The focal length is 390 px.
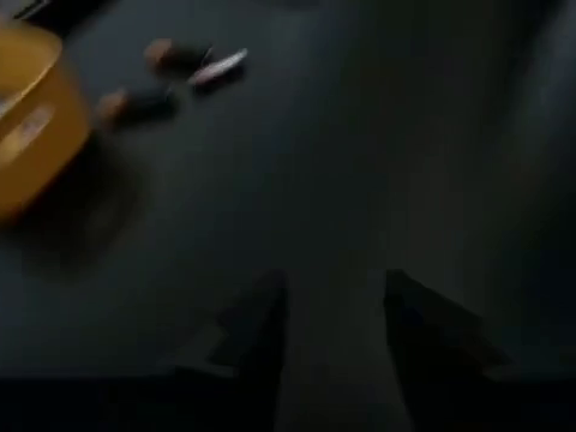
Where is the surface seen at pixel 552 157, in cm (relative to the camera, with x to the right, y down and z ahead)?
(15.1, -3.3, 21.8)

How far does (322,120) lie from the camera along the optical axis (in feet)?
0.828

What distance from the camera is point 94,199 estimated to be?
23.9 centimetres

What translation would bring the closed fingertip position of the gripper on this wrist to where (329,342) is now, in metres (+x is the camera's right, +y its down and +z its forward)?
(0.008, 0.038, 0.069)

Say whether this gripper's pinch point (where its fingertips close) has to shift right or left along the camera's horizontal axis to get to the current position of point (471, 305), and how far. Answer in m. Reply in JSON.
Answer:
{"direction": "right", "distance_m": 0.074}

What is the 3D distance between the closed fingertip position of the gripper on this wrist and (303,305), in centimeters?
8.3

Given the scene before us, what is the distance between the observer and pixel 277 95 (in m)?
0.269

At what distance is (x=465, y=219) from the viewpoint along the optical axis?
20.4 centimetres

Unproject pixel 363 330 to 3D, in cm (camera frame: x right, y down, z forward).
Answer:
(3.5, 5.3, 17.9)

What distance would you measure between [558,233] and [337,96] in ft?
0.503

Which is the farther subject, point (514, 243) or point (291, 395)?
point (514, 243)

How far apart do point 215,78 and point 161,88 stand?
0.038m

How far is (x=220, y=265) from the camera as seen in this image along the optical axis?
20.5cm

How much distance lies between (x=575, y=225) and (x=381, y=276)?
10.4 cm

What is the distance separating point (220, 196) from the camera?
0.230 metres

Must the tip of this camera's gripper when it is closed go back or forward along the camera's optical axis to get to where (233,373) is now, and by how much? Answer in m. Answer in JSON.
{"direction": "back", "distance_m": 0.052}

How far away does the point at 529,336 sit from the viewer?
0.556ft

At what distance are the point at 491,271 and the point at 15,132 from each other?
0.847 ft

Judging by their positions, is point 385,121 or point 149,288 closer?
point 149,288

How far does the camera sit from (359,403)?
0.537 ft

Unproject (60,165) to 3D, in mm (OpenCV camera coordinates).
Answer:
(-144, -32, 246)

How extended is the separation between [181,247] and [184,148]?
0.242ft

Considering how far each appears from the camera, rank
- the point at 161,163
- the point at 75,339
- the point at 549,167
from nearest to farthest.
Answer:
the point at 75,339, the point at 549,167, the point at 161,163

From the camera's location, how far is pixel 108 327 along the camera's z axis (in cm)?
19.4

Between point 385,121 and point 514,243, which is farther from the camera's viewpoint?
point 385,121

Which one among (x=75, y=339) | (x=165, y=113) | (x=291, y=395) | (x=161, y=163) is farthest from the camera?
(x=165, y=113)

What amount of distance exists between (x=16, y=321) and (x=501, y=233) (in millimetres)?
255
